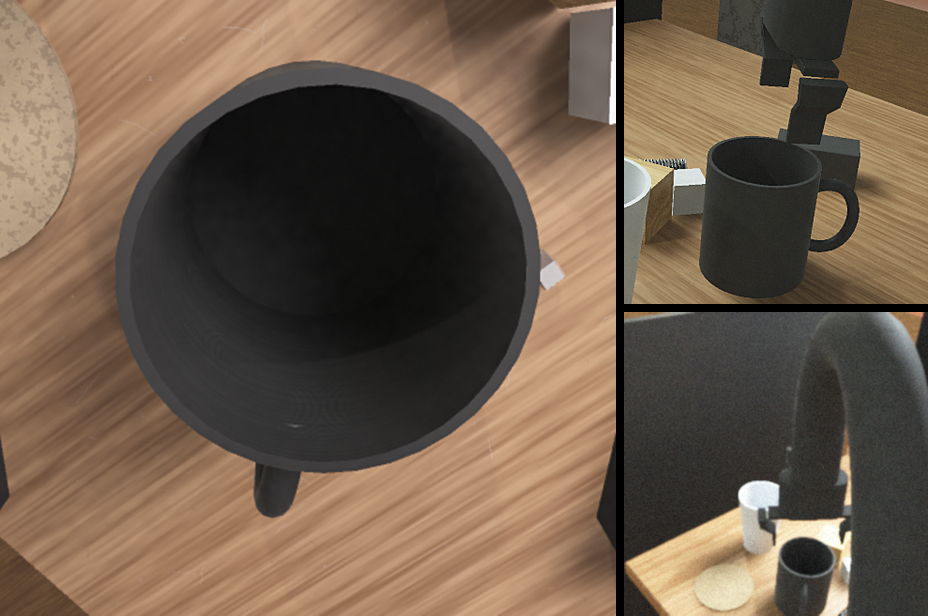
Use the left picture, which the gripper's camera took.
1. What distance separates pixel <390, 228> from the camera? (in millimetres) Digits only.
234
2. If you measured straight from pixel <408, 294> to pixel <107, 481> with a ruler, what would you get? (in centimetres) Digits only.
14.1
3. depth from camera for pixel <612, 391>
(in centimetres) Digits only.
26.3
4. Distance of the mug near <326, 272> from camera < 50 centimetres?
Yes
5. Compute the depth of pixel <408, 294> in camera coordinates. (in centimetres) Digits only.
22.5
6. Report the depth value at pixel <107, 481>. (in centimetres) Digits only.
27.1
